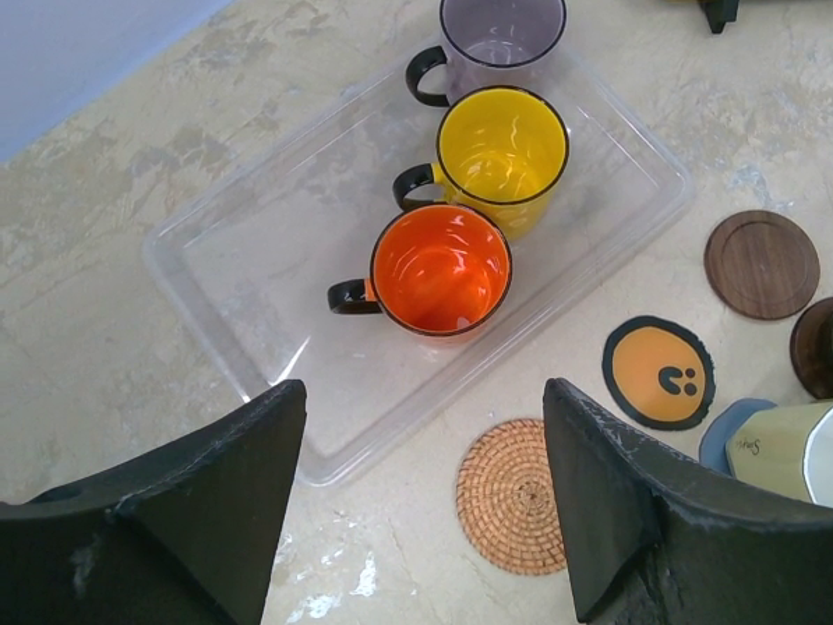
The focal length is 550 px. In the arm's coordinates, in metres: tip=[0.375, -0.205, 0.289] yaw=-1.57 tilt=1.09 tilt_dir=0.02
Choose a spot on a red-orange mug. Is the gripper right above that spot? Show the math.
Red-orange mug: at (440, 271)
Going straight down, the gripper lands at: (450, 426)
Offset right in the picture ≈ -0.007 m
Offset up in the picture ≈ 0.115 m
Picture right, in the arm's axes = (cos(yaw), sin(yaw)) = (cos(-1.57), sin(-1.57)) = (0.001, -1.000)
Picture up, in the arm's axes = (-sin(yaw), cos(yaw)) = (1.000, 0.001)
Move = offset right × picture right + offset up × picture up = -0.007 × (0.001, -1.000) + 0.115 × (1.000, 0.001) = (0.115, 0.007) m
New position = tip + move = (0.375, -0.205) + (0.115, 0.007) = (0.490, -0.198) m
Length of the move = √(0.115² + 0.007²) = 0.115 m
Lined up (within 0.02 m)? 0.115 ≥ 0.02, so no
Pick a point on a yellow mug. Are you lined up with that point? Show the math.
Yellow mug: at (504, 149)
Going straight down, the gripper lands at: (450, 426)
Offset right in the picture ≈ 0.043 m
Offset up in the picture ≈ 0.212 m
Picture right, in the arm's axes = (cos(yaw), sin(yaw)) = (cos(-1.57), sin(-1.57)) = (0.001, -1.000)
Picture up, in the arm's axes = (-sin(yaw), cos(yaw)) = (1.000, 0.001)
Move = offset right × picture right + offset up × picture up = 0.043 × (0.001, -1.000) + 0.212 × (1.000, 0.001) = (0.212, -0.043) m
New position = tip + move = (0.375, -0.205) + (0.212, -0.043) = (0.587, -0.248) m
Length of the move = √(0.212² + (-0.043)²) = 0.216 m
Lined up (within 0.02 m)? 0.216 ≥ 0.02, so no
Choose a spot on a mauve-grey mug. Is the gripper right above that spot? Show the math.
Mauve-grey mug: at (504, 17)
Going straight down, the gripper lands at: (450, 426)
Offset right in the picture ≈ 0.044 m
Offset up in the picture ≈ 0.316 m
Picture right, in the arm's axes = (cos(yaw), sin(yaw)) = (cos(-1.57), sin(-1.57)) = (0.001, -1.000)
Picture up, in the arm's axes = (-sin(yaw), cos(yaw)) = (1.000, 0.001)
Move = offset right × picture right + offset up × picture up = 0.044 × (0.001, -1.000) + 0.316 × (1.000, 0.001) = (0.316, -0.044) m
New position = tip + move = (0.375, -0.205) + (0.316, -0.044) = (0.691, -0.249) m
Length of the move = √(0.316² + (-0.044)²) = 0.319 m
Lined up (within 0.02 m)? 0.319 ≥ 0.02, so no
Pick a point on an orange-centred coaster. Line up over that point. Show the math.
Orange-centred coaster: at (659, 373)
Going straight down, the gripper lands at: (450, 426)
Offset right in the picture ≈ 0.159 m
Offset up in the picture ≈ 0.039 m
Picture right, in the arm's axes = (cos(yaw), sin(yaw)) = (cos(-1.57), sin(-1.57)) = (0.001, -1.000)
Picture up, in the arm's axes = (-sin(yaw), cos(yaw)) = (1.000, 0.001)
Move = offset right × picture right + offset up × picture up = 0.159 × (0.001, -1.000) + 0.039 × (1.000, 0.001) = (0.039, -0.159) m
New position = tip + move = (0.375, -0.205) + (0.039, -0.159) = (0.414, -0.364) m
Length of the move = √(0.039² + (-0.159)²) = 0.164 m
Lined up already (within 0.02 m)? 0.164 ≥ 0.02, so no
